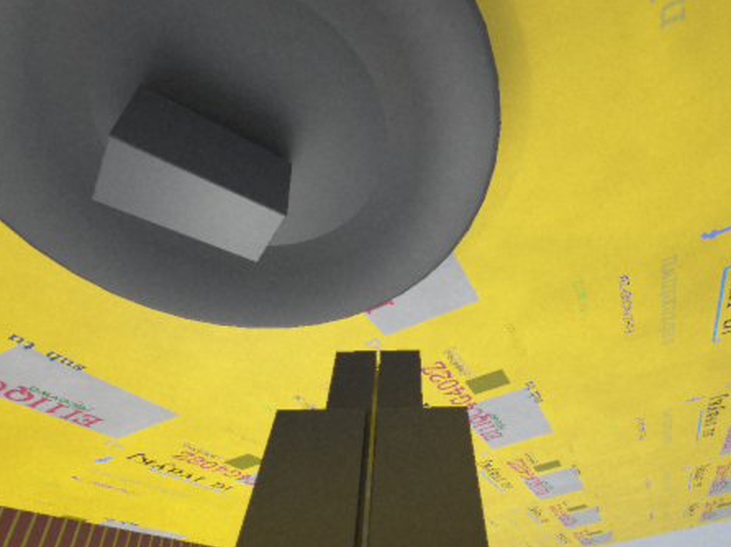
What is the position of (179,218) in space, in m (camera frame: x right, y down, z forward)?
(-0.068, -0.019, 0.173)

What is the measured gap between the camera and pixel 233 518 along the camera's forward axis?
56.9 cm

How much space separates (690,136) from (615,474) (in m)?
0.54

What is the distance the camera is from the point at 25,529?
2.358ft

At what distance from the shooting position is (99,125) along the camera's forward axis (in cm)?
18.6

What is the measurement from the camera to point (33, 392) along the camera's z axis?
12.88 inches

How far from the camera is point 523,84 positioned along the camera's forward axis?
0.600 feet

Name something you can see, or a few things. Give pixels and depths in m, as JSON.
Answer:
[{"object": "block", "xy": [192, 176], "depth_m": 0.160}, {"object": "plate", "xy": [228, 43], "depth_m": 0.166}]

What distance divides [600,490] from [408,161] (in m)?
0.67

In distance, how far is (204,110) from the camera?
18.3cm

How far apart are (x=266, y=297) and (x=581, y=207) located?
0.579 feet

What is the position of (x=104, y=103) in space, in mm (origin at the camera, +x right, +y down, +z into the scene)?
(-96, -62, 181)

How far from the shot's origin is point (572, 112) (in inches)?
7.54

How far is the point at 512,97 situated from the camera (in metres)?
0.19
